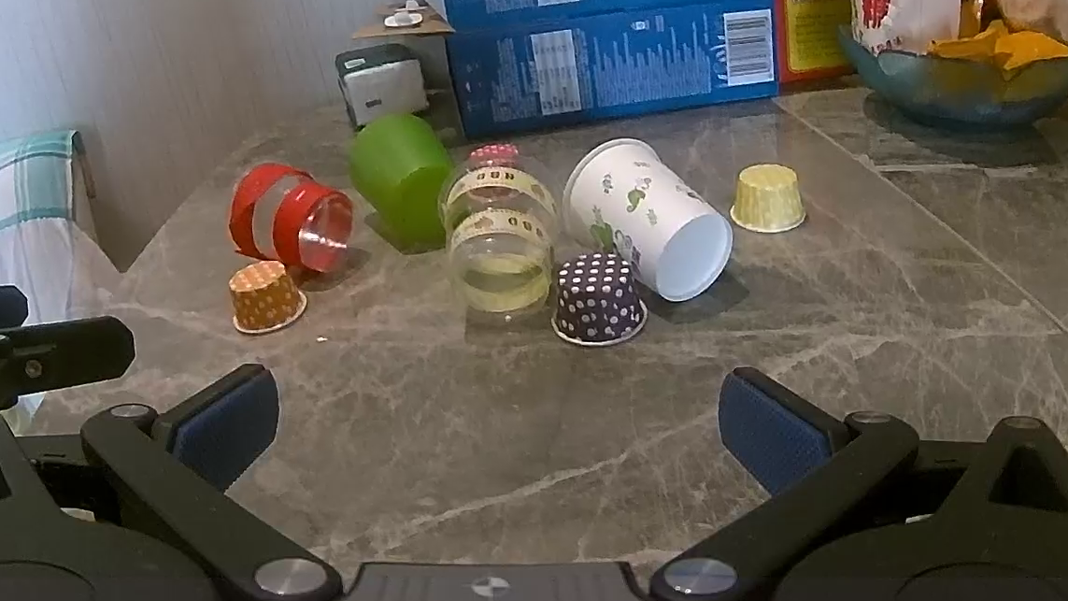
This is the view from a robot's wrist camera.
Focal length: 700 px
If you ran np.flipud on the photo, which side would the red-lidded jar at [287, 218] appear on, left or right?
left

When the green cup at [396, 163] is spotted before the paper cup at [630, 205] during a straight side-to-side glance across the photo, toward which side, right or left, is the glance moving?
right

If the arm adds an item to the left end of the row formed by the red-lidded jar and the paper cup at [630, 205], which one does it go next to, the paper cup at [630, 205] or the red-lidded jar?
the red-lidded jar

